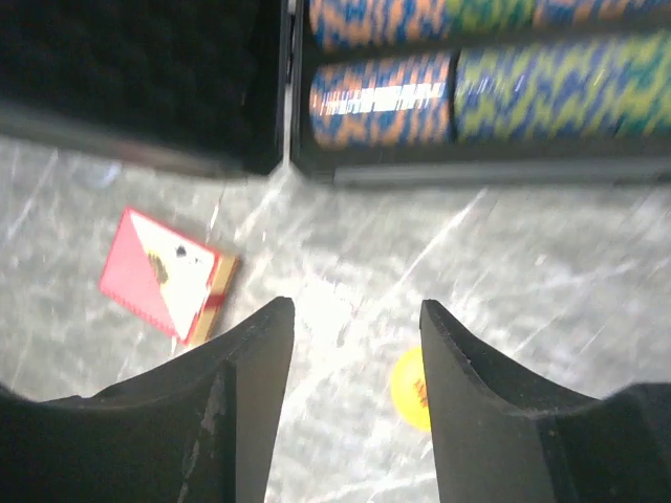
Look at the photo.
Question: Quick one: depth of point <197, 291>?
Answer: It's about 30.5 cm away.

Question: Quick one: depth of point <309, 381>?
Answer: It's about 29.4 cm away.

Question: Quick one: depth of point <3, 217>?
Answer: It's about 41.5 cm away.

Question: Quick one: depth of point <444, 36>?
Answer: It's about 21.0 cm away.

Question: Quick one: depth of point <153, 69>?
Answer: It's about 20.2 cm away.

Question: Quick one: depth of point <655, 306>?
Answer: It's about 21.7 cm away.

